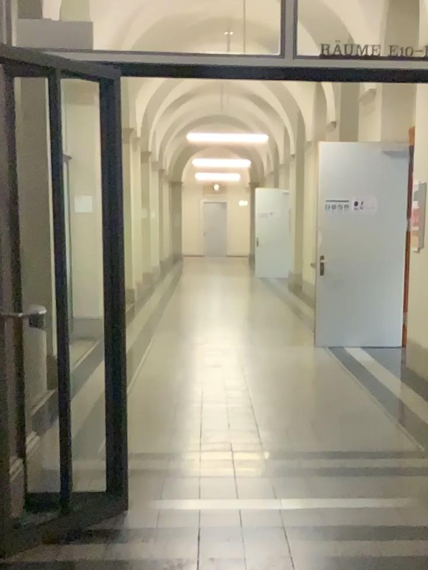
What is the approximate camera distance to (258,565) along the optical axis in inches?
150

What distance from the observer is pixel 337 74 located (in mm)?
4489

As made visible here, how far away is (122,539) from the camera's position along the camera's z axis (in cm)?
414

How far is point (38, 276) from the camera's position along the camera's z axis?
16.1 feet

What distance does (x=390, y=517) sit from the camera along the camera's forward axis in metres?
4.39

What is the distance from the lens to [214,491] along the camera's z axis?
4.81m

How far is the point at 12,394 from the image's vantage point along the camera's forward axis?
4.51 meters

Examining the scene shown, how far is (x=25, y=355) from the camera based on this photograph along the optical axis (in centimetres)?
475

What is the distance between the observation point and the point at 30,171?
189 inches
